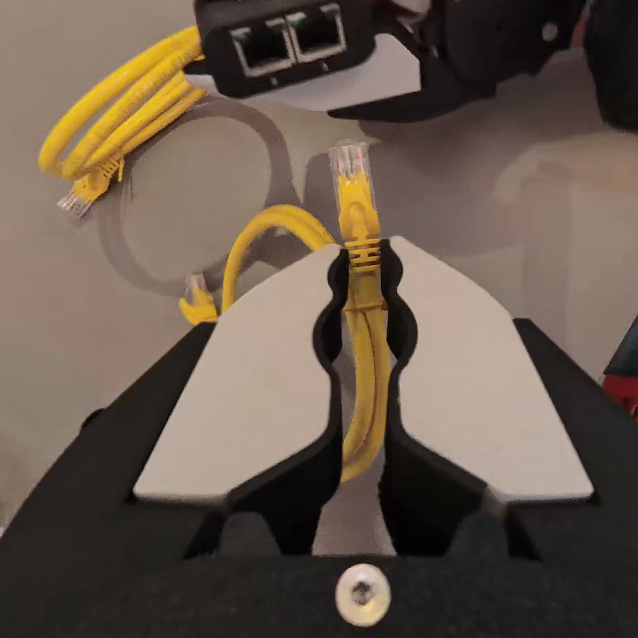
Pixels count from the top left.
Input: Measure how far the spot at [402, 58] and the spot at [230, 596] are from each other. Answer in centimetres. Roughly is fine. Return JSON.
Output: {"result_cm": 18}
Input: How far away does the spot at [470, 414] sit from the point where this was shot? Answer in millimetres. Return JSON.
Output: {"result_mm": 73}
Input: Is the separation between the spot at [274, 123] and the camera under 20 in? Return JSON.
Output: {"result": true}
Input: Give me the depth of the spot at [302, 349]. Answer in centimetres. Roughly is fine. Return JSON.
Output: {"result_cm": 9}
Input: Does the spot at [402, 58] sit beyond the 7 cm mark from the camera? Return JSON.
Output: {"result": true}
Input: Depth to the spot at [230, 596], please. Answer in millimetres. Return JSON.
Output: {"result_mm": 53}
